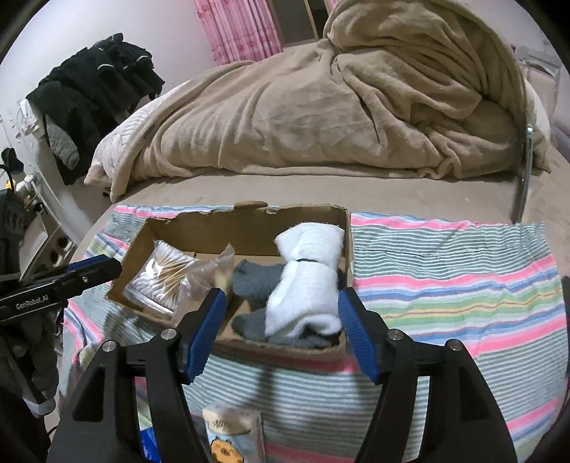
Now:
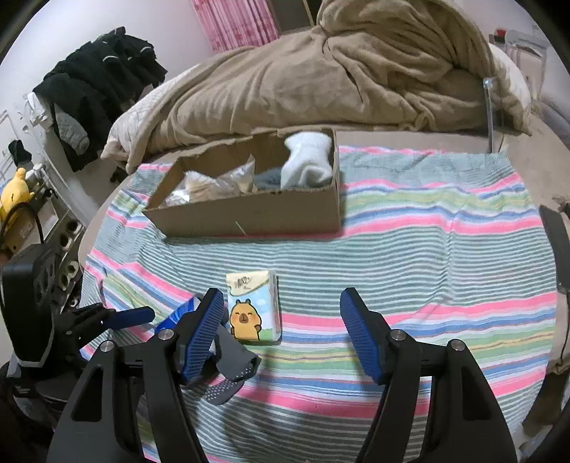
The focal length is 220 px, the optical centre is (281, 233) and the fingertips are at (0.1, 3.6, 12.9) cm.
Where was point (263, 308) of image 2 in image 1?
[245, 451]
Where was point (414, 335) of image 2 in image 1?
out of view
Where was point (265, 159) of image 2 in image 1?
[250, 242]
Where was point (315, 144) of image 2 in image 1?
[320, 254]
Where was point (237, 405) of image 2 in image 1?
out of view
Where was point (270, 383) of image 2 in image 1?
out of view
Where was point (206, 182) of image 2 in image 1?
[178, 261]
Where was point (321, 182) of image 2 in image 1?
[323, 334]
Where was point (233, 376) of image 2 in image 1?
out of view
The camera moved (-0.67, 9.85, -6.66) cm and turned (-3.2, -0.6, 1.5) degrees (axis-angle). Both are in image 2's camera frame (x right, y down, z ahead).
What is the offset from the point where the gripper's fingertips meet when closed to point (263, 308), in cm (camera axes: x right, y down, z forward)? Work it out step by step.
In image 1: (245, 451)
Lens distortion: too large to triangulate
Depth ≈ 18.0 cm
Right of the camera ≈ -1.6 cm
Down from the camera ≈ 6.4 cm
From the fingertips = (right, down, depth) − fingertips = (-1.6, 6.4, 18.0) − (0.1, 3.6, 12.9) = (-1.7, 2.8, 5.1) cm
If I closed now, would that point be between the fingertips? no
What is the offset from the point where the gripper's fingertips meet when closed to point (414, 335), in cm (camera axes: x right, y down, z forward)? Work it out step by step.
In image 1: out of view, so can't triangulate
Depth ≈ 12.8 cm
Right of the camera ≈ 9.8 cm
Down from the camera ≈ 7.6 cm
From the fingertips = (right, down, depth) − fingertips = (9.8, 7.6, 12.8) − (0.1, 3.6, 12.9) = (9.7, 4.0, -0.1) cm
If I closed now, would that point be between the fingertips? no
